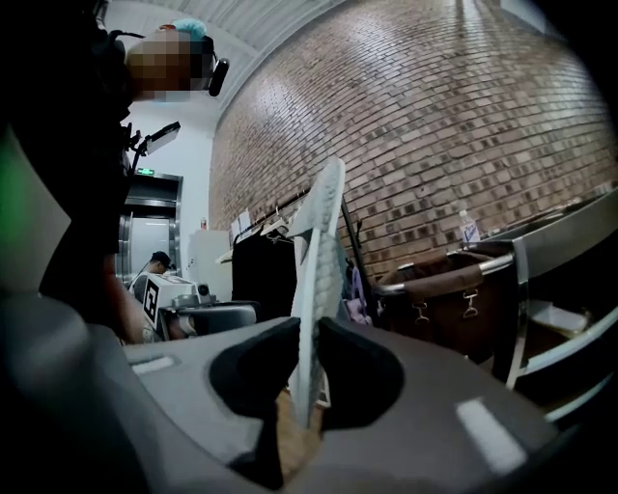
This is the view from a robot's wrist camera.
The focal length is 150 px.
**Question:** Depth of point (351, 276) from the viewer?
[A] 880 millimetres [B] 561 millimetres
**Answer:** [B] 561 millimetres

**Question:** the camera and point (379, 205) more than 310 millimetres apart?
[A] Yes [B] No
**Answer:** [A] Yes

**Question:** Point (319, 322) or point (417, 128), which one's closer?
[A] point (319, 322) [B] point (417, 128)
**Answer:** [A] point (319, 322)

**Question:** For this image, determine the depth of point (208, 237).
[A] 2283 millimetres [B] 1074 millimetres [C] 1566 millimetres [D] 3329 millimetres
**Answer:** [C] 1566 millimetres

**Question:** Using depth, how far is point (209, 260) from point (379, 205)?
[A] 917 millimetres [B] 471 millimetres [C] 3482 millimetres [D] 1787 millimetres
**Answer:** [D] 1787 millimetres

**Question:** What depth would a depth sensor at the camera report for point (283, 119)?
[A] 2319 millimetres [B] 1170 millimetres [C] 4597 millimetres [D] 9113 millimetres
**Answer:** [B] 1170 millimetres

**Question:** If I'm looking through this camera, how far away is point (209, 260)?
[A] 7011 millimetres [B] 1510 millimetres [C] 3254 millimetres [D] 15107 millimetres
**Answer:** [B] 1510 millimetres

